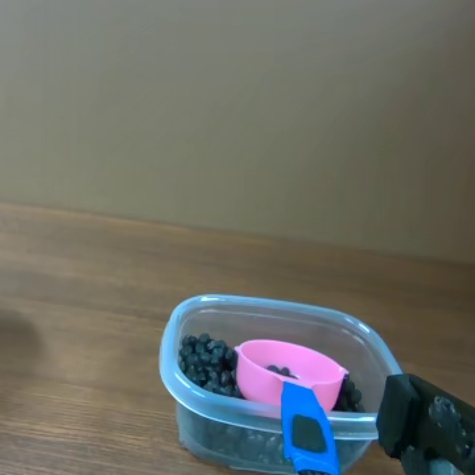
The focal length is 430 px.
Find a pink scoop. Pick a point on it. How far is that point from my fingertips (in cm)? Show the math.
Where the fingertips would meet: pixel (184, 393), depth ~ 9.5 cm
Pink scoop: pixel (264, 350), depth ~ 32.6 cm
Forward = object depth - fingertip depth = 32.6 - 9.5 = 23.1 cm
Right of the fingertips ~ 6.0 cm
Down from the fingertips ~ 5.2 cm
Distance = sqrt(forward**2 + right**2 + down**2) = sqrt(23.1**2 + 6.0**2 + 5.2**2) = 24.4 cm
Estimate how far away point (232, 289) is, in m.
0.494
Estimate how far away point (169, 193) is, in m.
0.621
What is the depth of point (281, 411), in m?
0.233
